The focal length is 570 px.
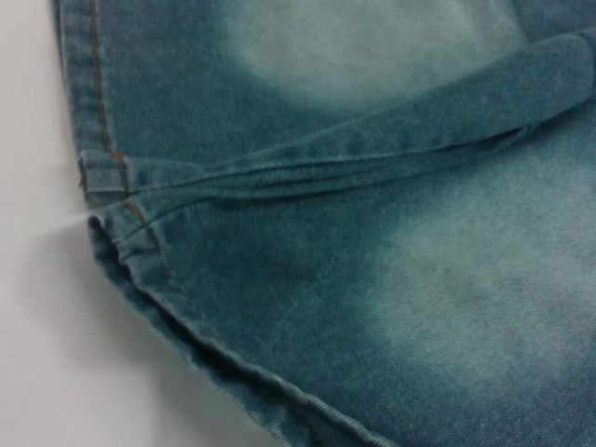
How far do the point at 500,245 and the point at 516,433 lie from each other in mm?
76

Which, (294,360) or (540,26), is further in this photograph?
(540,26)

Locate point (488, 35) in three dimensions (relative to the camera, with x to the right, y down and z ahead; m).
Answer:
(0.099, -0.096, 0.288)

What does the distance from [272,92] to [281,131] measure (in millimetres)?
22

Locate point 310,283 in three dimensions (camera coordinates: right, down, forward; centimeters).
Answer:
(0.7, 2.3, 22.1)

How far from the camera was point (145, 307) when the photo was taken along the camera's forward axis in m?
0.21

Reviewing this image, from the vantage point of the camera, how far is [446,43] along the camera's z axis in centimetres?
28.3

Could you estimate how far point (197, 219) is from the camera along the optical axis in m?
0.22

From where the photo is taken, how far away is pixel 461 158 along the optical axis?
0.833 feet

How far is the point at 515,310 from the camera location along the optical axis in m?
0.23

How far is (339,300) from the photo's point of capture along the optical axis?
8.62 inches

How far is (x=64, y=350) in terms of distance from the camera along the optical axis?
201 mm

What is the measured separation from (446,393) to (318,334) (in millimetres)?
51

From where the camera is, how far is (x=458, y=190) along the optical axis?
25.0cm

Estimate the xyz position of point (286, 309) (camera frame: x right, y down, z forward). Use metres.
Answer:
(-0.002, 0.032, 0.216)

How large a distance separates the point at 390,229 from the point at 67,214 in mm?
129

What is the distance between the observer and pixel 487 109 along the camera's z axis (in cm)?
24.5

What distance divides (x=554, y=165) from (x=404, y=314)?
0.11 metres

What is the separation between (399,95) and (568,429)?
0.511ft

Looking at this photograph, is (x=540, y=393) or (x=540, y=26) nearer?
(x=540, y=393)
